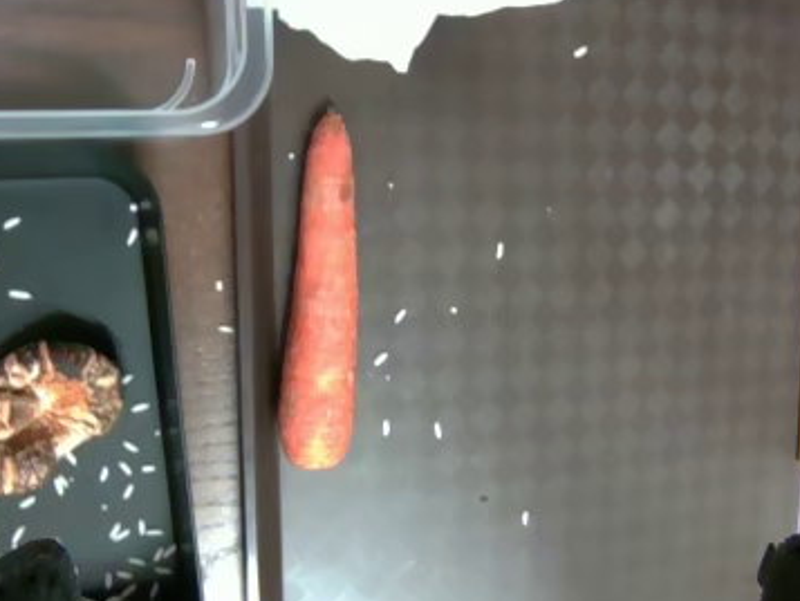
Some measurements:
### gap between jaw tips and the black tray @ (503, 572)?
256 mm

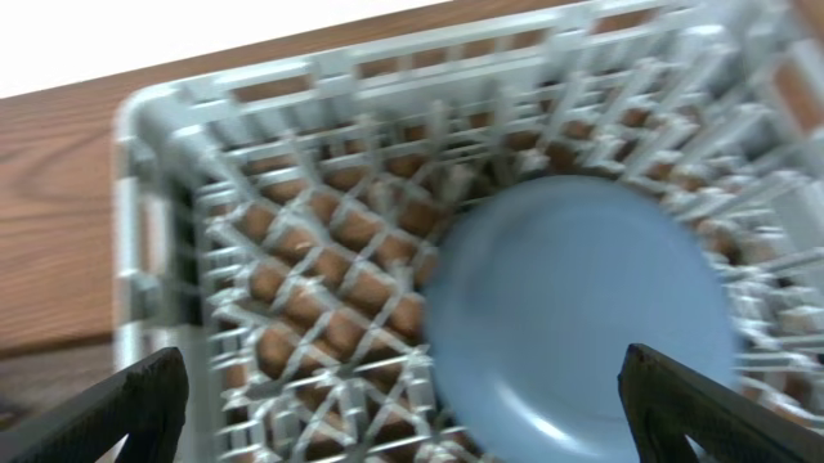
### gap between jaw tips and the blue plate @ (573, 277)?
176 mm

